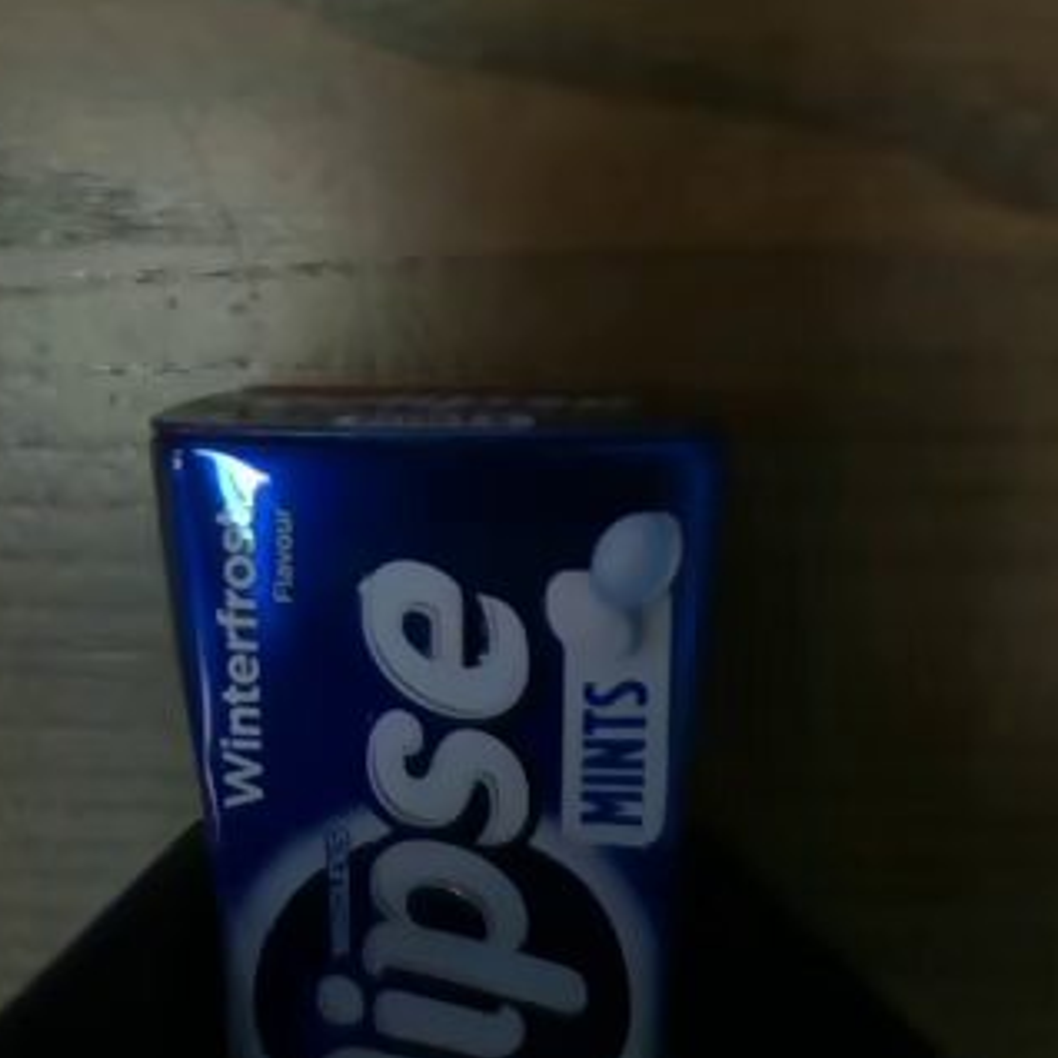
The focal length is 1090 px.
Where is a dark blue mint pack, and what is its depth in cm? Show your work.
Position in the image: (440, 547)
Endpoints: (194, 735), (687, 735)
Apparent size = 687 - 194 = 493 px
True size ≈ 3.2 cm
Depth = focal length × true size / apparent size = 1090 × 3.2 / 493 = 7.1 cm
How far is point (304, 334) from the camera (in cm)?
9.2
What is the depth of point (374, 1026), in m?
0.062
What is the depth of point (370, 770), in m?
0.069
